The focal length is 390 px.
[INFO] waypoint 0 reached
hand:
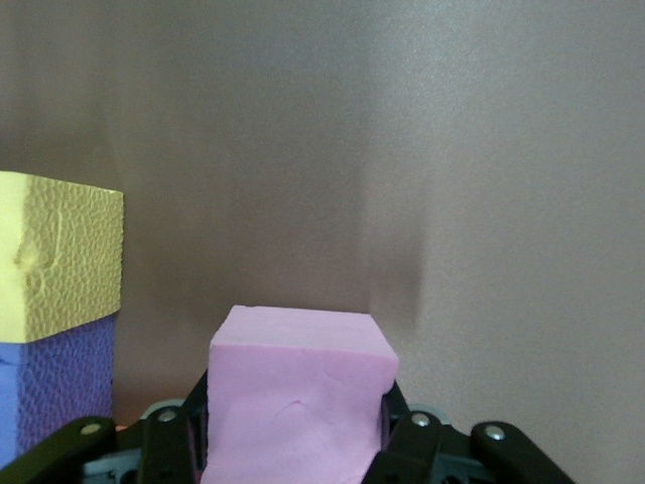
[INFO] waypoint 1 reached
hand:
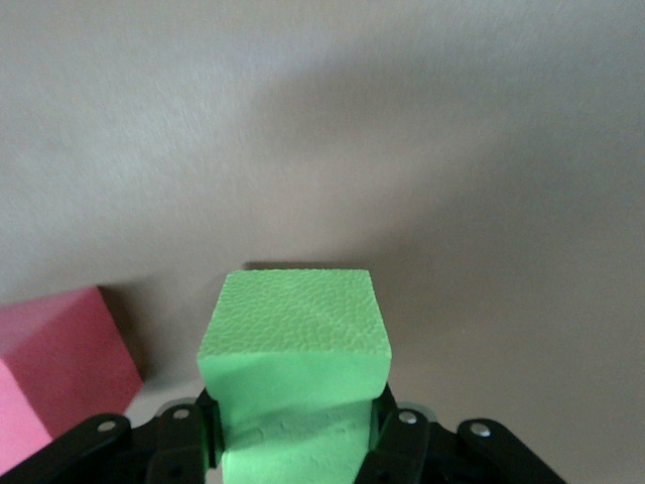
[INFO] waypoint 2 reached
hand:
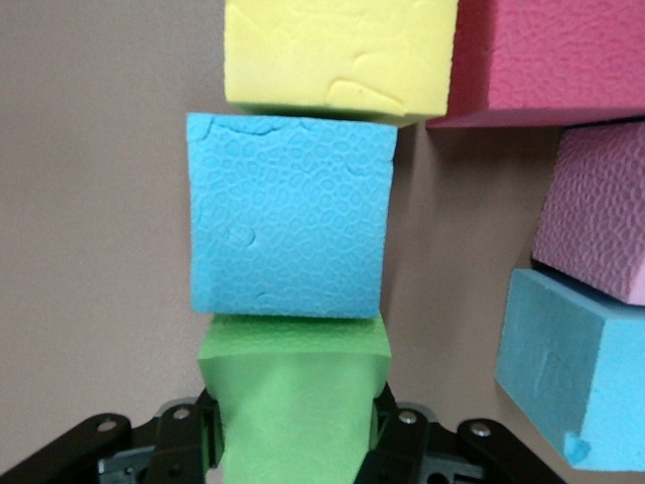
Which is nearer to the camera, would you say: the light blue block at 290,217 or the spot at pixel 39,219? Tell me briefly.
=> Going with the light blue block at 290,217.
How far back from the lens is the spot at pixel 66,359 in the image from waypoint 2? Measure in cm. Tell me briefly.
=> I'd estimate 18.5cm.
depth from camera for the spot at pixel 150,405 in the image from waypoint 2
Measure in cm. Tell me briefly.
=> That's 19.3cm.
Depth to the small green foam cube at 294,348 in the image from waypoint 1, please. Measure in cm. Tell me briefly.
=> Maybe 12.1cm.
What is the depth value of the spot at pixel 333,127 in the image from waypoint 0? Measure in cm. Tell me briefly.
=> About 18.2cm from the camera.
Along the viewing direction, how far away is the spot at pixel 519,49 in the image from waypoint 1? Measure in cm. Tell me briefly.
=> It's about 15.6cm away.
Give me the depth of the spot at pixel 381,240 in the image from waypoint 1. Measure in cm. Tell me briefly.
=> Maybe 18.0cm.
